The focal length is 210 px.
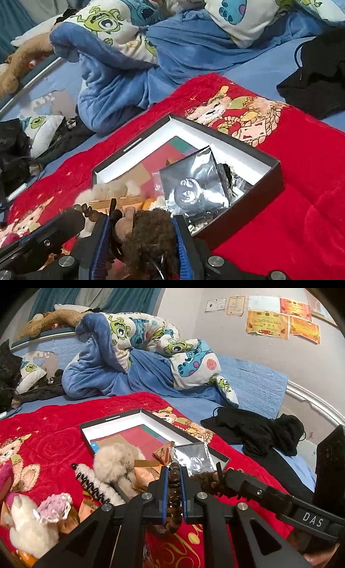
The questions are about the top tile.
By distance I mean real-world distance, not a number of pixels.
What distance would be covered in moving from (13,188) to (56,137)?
433mm

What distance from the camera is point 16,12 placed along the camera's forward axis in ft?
4.486

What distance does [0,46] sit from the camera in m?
1.409

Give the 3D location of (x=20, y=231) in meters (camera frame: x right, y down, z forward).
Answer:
(-0.405, 0.242, 0.429)

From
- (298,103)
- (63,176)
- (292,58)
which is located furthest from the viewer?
(63,176)

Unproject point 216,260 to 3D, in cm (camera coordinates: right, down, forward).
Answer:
(1.9, 4.7, 7.5)

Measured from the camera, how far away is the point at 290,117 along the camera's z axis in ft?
0.887

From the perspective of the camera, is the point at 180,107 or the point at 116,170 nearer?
the point at 116,170

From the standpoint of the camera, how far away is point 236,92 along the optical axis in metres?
0.451

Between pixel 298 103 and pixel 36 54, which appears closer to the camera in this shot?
pixel 298 103

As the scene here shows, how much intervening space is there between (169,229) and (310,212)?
0.138m

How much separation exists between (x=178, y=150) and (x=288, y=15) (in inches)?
28.15

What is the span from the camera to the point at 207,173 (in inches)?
8.24

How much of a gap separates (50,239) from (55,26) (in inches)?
49.53

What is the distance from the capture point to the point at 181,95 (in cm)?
64.8

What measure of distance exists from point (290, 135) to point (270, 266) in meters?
0.170

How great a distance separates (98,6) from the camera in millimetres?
726

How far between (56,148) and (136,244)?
1.040 metres

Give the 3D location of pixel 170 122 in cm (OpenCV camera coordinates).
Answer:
(-0.4, -3.8, 45.5)

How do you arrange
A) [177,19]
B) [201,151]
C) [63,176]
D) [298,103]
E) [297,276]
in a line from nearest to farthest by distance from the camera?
[297,276] < [201,151] < [298,103] < [63,176] < [177,19]

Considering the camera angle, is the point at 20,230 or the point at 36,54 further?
the point at 36,54

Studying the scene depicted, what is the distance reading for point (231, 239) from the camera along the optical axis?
183 mm

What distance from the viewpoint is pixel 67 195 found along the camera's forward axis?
1.602 ft
